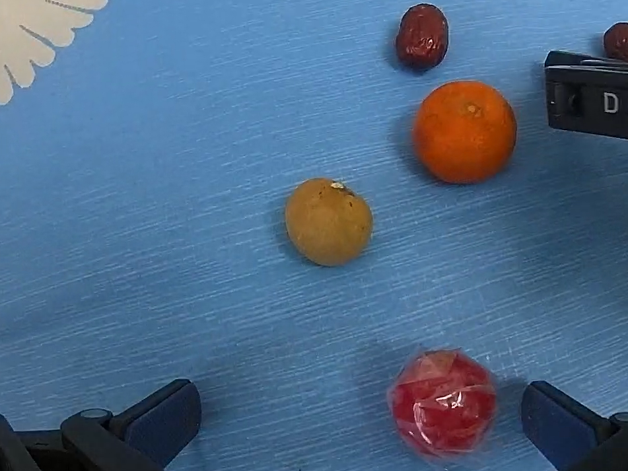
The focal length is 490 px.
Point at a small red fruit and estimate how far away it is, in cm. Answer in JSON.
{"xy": [444, 398], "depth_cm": 12.4}
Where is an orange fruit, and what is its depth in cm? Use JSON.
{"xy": [465, 123], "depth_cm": 15.2}
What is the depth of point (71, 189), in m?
0.17
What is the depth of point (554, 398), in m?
0.12
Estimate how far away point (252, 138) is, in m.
0.17
